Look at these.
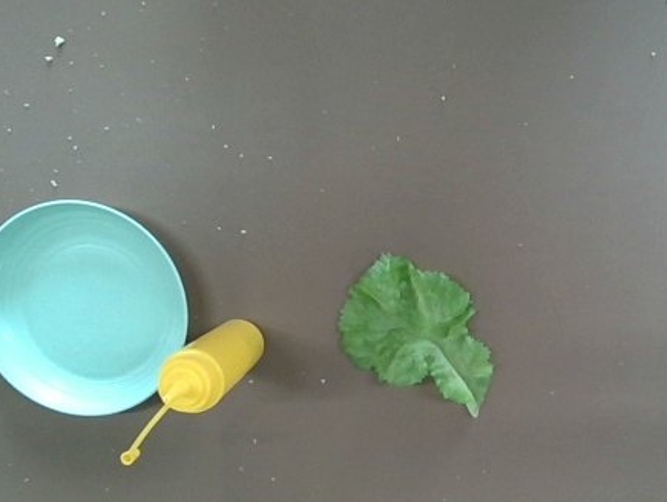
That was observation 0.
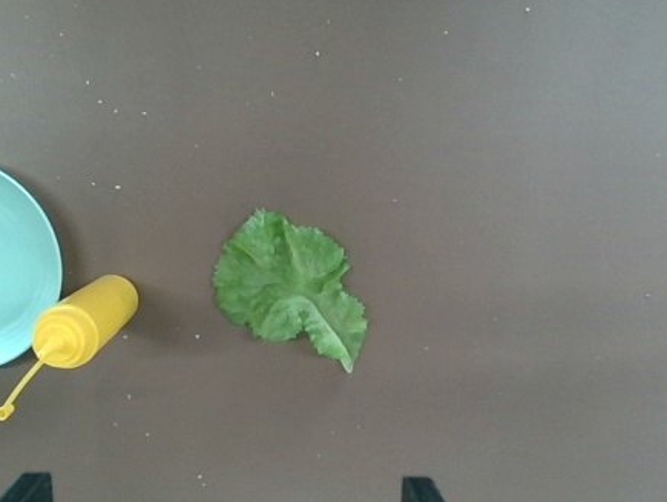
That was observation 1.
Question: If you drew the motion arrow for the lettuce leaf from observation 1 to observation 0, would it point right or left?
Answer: right

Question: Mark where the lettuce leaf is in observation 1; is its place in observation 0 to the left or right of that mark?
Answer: right

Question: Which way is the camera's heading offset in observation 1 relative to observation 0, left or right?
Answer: right

